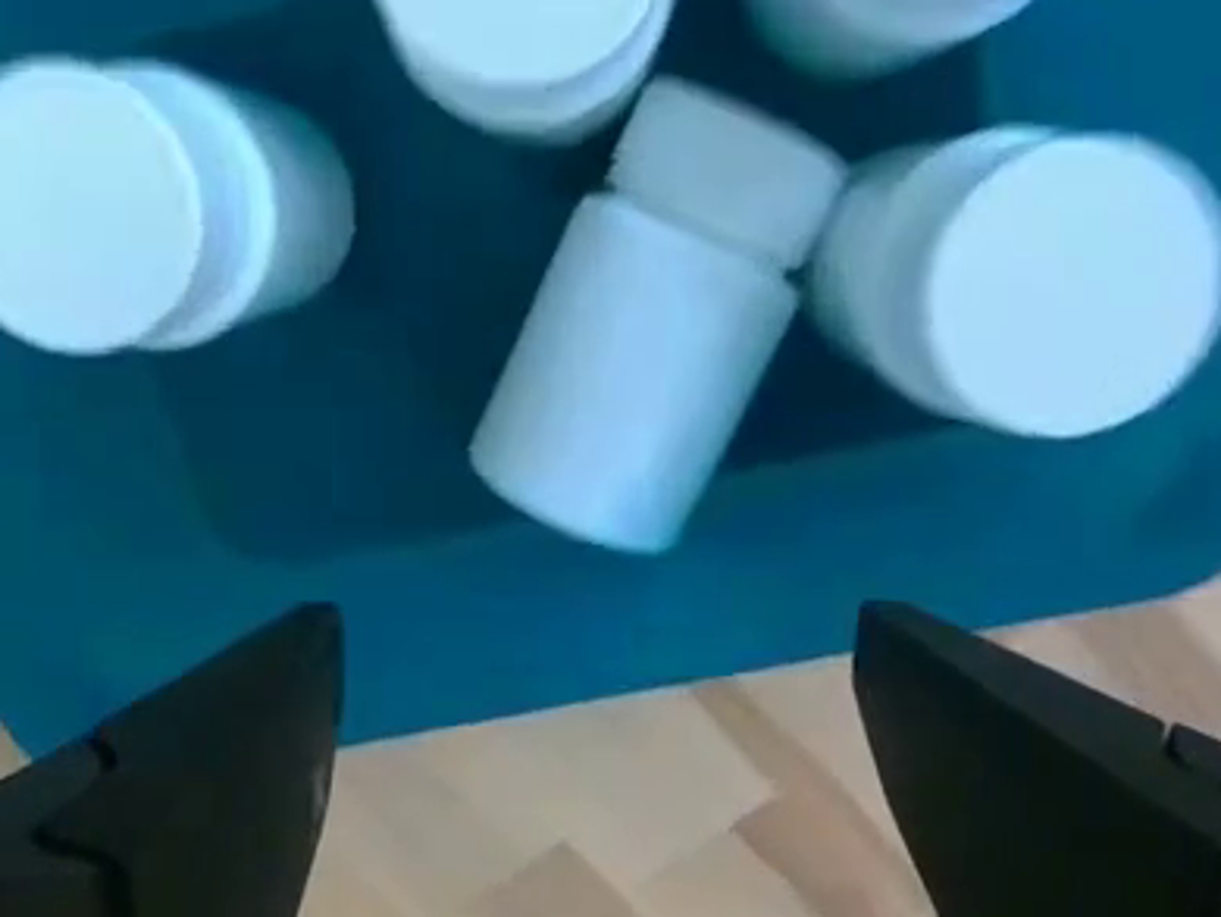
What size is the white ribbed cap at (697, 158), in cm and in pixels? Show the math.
Physical size ≈ 3.3 cm
Edge pixels: (628, 127), (825, 216)
Apparent size = sqrt((825 - 628)^2 + (216 - 127)^2) = 216 px
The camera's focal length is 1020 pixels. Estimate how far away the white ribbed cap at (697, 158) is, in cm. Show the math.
Depth = focal length * physical size / apparent size = 1020 * 3.3 / 216 = 15.6 cm
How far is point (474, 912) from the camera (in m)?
0.233
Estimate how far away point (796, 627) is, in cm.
20.7
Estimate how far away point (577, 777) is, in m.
0.223
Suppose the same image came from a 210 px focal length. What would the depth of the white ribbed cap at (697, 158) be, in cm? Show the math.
Depth = focal length * physical size / apparent size = 210 * 3.3 / 216 = 3.2 cm
